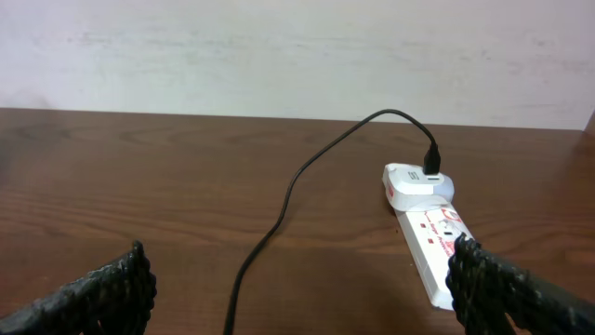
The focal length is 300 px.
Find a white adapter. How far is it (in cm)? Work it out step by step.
Pixel: (420, 194)
Opposite edges: (407, 242), (461, 219)
Apparent span = sqrt((461 - 407)^2 + (242 - 219)^2) = 59 px
Physical span ≈ 6.1 cm
Distance from the camera = focal length * physical span / apparent span = 300 * 6.1 / 59 = 31.0 cm
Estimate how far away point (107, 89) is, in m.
0.60
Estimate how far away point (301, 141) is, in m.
0.53
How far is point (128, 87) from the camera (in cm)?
59.8
